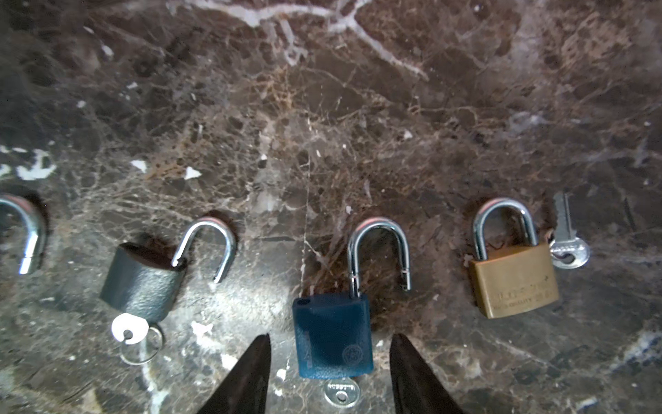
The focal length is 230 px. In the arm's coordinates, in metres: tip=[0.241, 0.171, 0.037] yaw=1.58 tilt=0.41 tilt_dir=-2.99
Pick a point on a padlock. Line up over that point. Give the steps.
Padlock: pixel (513, 278)
Where the gripper would land: (327, 327)
Gap right in the picture: about 0.087 m
Gap up in the picture: about 0.021 m
Picture right, in the arm's axes = (cos(yaw), sin(yaw)) = (cos(1.58), sin(1.58)) = (-0.009, 1.000)
Picture up, in the arm's axes = (-sin(yaw), cos(yaw)) = (-1.000, -0.009)
Move = gap right * picture right + gap up * picture up = 0.087 * (-0.009, 1.000) + 0.021 * (-1.000, -0.009) = (-0.022, 0.087) m
Target = tip + move = (0.241, 0.171) + (-0.022, 0.087) = (0.219, 0.258) m
Distance to move = sqrt((-0.022)^2 + 0.087^2) = 0.090 m
Lined up before moving (within 0.02 m)? 0.090 >= 0.02, so no
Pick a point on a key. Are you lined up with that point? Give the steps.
Key: pixel (569, 249)
Where the gripper would land: (327, 327)
Gap right in the picture: about 0.117 m
Gap up in the picture: about 0.033 m
Picture right, in the arm's axes = (cos(yaw), sin(yaw)) = (cos(1.58), sin(1.58)) = (-0.009, 1.000)
Picture up, in the arm's axes = (-sin(yaw), cos(yaw)) = (-1.000, -0.009)
Move = gap right * picture right + gap up * picture up = 0.117 * (-0.009, 1.000) + 0.033 * (-1.000, -0.009) = (-0.034, 0.117) m
Target = tip + move = (0.241, 0.171) + (-0.034, 0.117) = (0.207, 0.288) m
Distance to move = sqrt((-0.034)^2 + 0.117^2) = 0.122 m
Lined up (within 0.02 m)? 0.122 >= 0.02, so no
